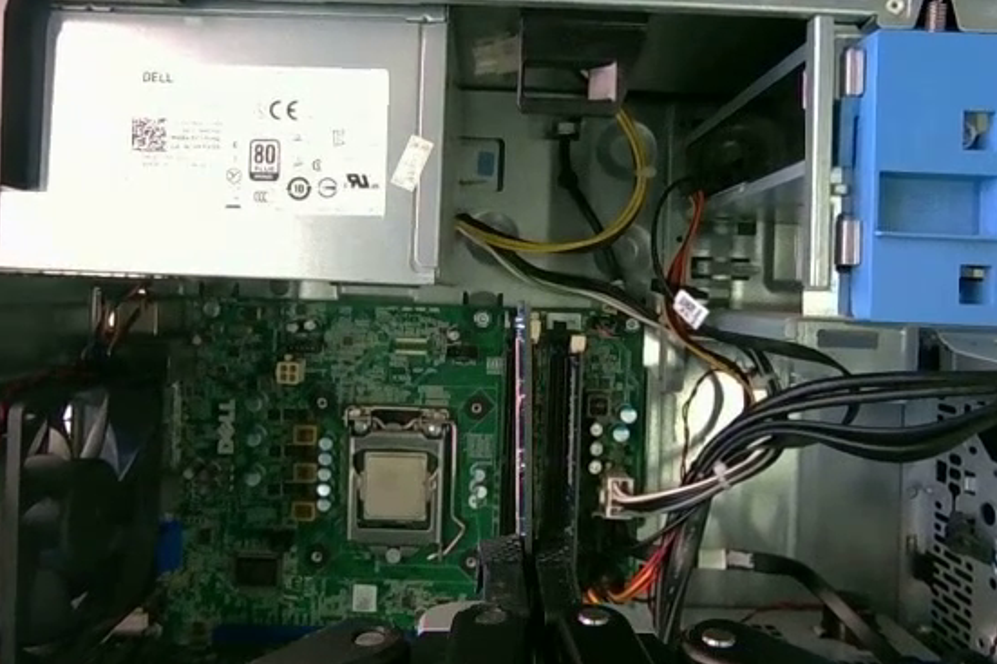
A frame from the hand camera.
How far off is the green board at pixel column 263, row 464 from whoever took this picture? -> 34.7 centimeters.
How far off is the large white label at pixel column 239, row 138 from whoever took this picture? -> 20.7 centimeters.
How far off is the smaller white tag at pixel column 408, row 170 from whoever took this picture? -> 20.7 centimeters.
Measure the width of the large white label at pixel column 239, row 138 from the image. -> 4.1 centimeters or so.
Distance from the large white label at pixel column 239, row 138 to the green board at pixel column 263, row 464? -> I get 19.3 centimeters.
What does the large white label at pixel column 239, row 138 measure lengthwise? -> Probably 7.7 centimeters.
